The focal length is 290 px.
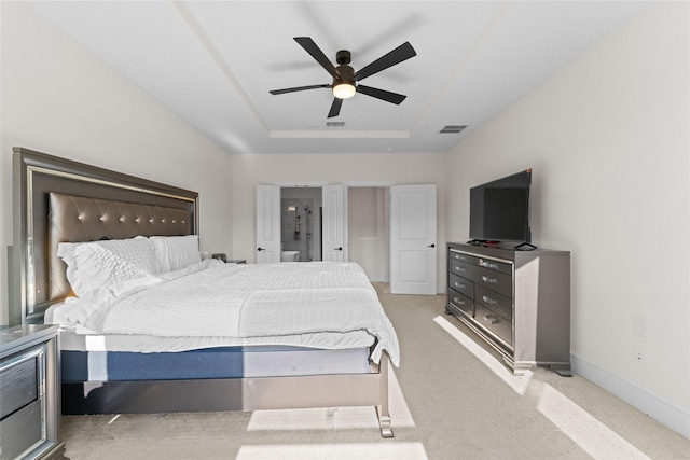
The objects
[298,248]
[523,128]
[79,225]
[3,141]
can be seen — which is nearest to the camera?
[3,141]

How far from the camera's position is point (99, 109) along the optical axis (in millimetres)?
2420

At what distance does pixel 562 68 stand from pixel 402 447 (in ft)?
10.7

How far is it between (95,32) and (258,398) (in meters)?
2.75

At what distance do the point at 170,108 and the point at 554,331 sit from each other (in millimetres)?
4481

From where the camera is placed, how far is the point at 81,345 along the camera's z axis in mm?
1730

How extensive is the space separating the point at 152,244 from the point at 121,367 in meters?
1.21

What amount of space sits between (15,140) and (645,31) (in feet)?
13.3

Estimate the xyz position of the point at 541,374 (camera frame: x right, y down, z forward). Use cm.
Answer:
(162, 119, 243)

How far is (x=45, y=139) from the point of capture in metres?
1.98

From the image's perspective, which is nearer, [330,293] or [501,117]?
[330,293]

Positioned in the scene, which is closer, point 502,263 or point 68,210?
point 68,210

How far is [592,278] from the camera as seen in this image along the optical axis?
7.68 feet

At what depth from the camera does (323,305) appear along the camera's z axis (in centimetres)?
179

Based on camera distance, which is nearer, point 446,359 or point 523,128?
point 446,359

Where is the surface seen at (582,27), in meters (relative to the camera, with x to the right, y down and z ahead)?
(1.69, -1.44, 2.10)

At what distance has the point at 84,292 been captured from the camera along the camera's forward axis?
188cm

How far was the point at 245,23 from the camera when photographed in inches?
83.8

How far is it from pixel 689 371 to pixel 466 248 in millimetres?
1981

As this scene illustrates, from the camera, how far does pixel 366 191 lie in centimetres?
698

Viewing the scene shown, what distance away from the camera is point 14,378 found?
133cm

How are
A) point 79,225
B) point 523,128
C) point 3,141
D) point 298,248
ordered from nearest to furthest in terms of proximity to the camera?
point 3,141
point 79,225
point 523,128
point 298,248

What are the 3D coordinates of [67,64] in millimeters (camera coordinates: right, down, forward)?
(-2010, -1202, 2131)
